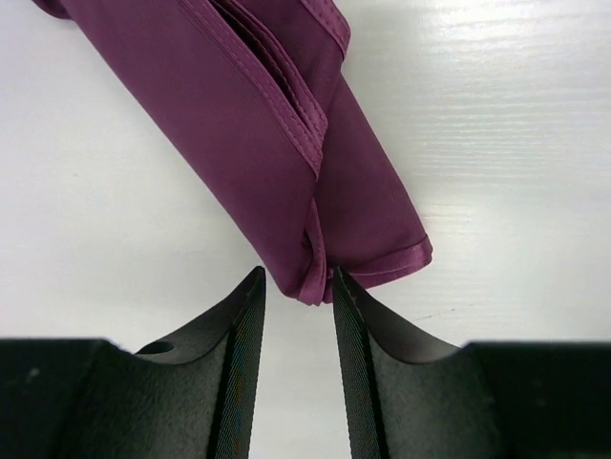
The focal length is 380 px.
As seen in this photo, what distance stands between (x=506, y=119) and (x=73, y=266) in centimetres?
27.3

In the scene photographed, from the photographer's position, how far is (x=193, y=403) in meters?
0.054

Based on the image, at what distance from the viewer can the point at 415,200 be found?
0.614 feet

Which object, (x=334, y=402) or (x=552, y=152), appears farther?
(x=334, y=402)

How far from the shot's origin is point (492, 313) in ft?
0.684

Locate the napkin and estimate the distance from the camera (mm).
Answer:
(267, 124), 153 mm

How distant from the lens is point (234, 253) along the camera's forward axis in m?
0.221

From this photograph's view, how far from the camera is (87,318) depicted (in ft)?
0.890

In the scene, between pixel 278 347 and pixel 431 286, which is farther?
pixel 278 347

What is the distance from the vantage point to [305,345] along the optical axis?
24.4 cm

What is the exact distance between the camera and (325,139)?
162 mm

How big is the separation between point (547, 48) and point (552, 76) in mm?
11

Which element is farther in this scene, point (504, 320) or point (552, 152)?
point (504, 320)

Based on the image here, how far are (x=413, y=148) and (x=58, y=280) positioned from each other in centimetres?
25.4

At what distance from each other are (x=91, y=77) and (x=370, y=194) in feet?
0.510

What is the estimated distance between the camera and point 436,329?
22.0cm

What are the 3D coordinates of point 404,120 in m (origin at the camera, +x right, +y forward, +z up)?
(0.040, 0.171, 0.051)

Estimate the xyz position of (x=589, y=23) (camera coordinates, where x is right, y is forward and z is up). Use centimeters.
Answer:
(10.4, 14.3, 8.0)
